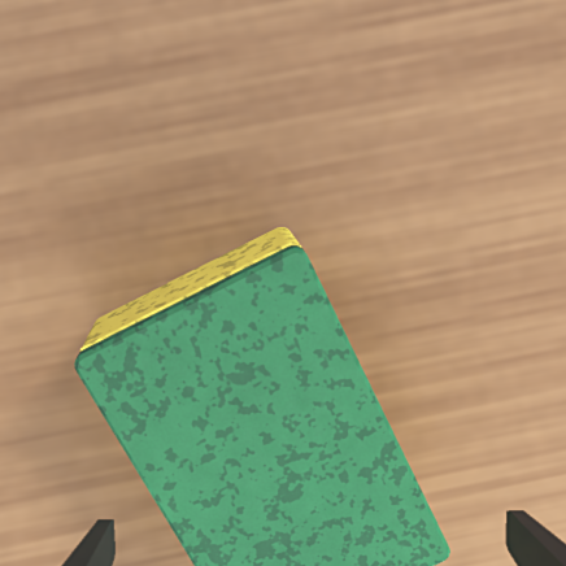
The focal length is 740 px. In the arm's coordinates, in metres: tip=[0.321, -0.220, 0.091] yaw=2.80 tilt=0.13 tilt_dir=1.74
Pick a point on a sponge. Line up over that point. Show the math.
Sponge: pixel (261, 436)
Spot straight below the gripper: (292, 463)
Offset right in the image ≈ -0.007 m
Offset up in the image ≈ 0.008 m
Image right, in the arm's axes = (cos(yaw), sin(yaw)) = (cos(2.80), sin(2.80)) = (-0.942, 0.335)
Image up, in the arm's axes = (-sin(yaw), cos(yaw)) = (-0.335, -0.942)
Move = offset right × image right + offset up × image up = -0.007 × (-0.942, 0.335) + 0.008 × (-0.335, -0.942) = (0.004, -0.010) m
Goal = tip + move = (0.321, -0.220) + (0.004, -0.010) = (0.325, -0.230) m
Distance to move = √(0.004² + (-0.010)²) = 0.011 m
Already lined up (within 0.02 m)? 0.011 < 0.02, so yes
